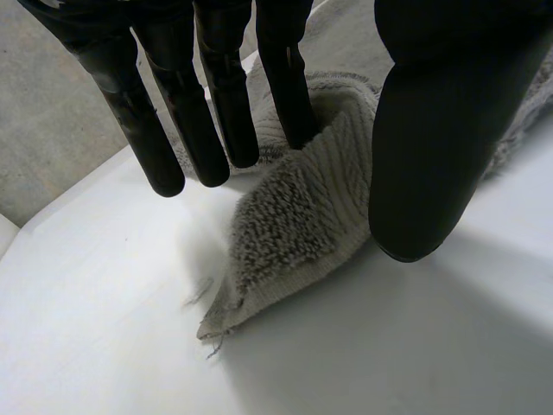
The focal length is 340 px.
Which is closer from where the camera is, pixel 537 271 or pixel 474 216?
pixel 537 271

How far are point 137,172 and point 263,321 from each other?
13.38 inches

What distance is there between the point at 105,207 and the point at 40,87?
0.36 m

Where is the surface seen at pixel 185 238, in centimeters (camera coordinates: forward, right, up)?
(20.7, -5.6, -1.7)

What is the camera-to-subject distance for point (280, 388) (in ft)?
0.34

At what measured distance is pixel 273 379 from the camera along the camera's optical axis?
0.351 ft

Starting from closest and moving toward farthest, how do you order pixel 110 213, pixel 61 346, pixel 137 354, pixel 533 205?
1. pixel 533 205
2. pixel 137 354
3. pixel 61 346
4. pixel 110 213

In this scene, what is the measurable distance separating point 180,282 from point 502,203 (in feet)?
0.47

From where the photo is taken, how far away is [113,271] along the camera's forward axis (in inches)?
8.89

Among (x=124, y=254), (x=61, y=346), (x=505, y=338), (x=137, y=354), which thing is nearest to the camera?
(x=505, y=338)

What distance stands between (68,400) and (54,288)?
14.7 cm

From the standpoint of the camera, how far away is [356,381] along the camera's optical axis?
0.10 m

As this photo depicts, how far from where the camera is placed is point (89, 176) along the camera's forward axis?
0.61 metres

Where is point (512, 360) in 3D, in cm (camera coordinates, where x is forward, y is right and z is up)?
(8.4, 5.9, -3.7)

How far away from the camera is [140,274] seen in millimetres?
202

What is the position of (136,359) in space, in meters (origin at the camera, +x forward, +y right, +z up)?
(0.144, -0.060, -0.064)

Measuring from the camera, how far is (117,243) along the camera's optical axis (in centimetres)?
26.2

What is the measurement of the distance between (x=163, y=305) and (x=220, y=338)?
49 millimetres

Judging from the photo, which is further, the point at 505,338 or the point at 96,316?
the point at 96,316

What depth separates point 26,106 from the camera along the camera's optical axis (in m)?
0.57

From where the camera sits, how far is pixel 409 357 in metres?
0.10

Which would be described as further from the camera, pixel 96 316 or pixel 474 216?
pixel 96 316

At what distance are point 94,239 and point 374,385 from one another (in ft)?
0.93
